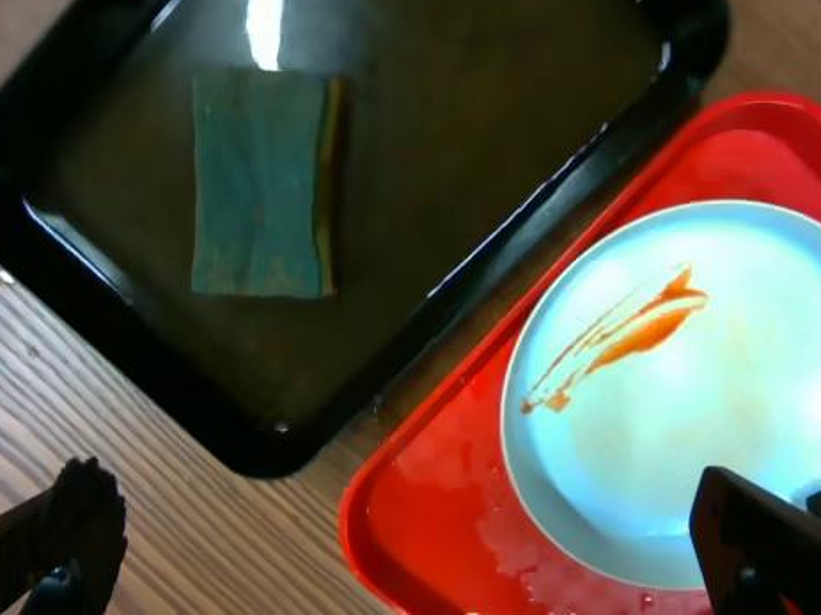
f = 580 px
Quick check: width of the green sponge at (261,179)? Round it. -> 5 cm
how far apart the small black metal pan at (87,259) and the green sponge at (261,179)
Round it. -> It's about 9 cm.
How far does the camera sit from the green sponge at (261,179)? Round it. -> Around 24 cm.
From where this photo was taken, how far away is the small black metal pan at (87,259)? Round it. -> The camera is 26 cm from the small black metal pan at (87,259).
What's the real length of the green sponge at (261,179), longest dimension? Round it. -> close to 9 cm
